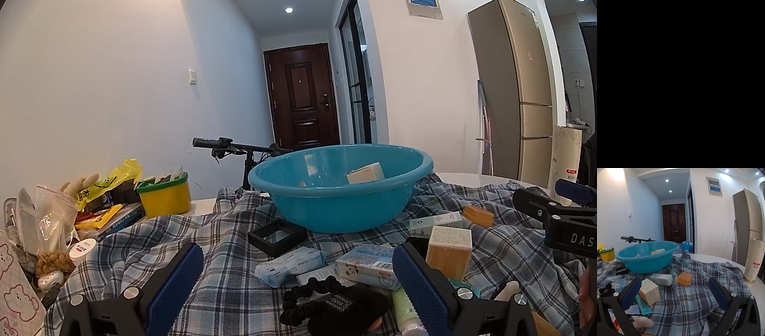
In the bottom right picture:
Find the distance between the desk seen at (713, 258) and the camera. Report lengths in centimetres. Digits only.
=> 47.6
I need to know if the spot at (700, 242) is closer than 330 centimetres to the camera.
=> yep
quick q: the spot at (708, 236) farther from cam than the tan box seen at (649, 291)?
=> yep
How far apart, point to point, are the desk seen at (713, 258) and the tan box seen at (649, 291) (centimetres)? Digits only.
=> 42.5
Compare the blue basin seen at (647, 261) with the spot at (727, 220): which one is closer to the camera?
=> blue basin seen at (647, 261)
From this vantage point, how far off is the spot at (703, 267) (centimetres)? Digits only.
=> 34.4
